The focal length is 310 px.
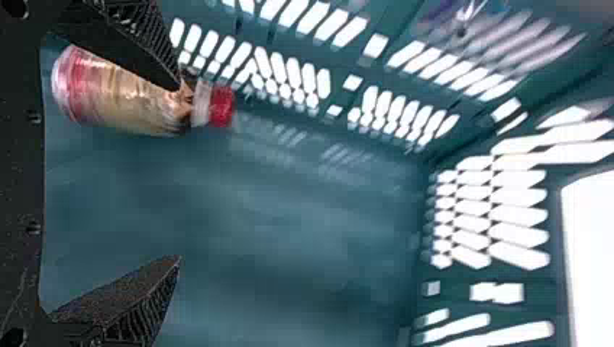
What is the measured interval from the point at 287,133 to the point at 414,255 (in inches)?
7.27

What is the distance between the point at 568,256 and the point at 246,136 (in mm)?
271

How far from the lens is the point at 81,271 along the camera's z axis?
25.8 centimetres

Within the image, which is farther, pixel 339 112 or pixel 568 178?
pixel 339 112

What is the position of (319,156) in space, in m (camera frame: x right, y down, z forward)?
(0.013, -0.016, 0.335)

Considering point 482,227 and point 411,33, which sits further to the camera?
point 482,227

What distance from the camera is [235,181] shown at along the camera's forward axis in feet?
1.01

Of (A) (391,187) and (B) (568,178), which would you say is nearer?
(B) (568,178)

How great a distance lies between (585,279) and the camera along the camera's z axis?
0.17 m

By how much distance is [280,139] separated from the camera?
0.33 metres

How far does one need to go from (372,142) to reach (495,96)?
13.0 centimetres

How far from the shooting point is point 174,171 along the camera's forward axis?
0.980ft

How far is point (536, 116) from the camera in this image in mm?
227

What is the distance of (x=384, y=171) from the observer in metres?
0.35

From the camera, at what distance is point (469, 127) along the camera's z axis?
0.922 ft

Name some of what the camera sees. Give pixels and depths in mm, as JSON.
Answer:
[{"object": "red-capped bottle", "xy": [131, 99], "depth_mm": 243}]

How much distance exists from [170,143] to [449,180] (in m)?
0.28

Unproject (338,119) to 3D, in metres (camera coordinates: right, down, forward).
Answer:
(0.032, -0.054, 0.320)
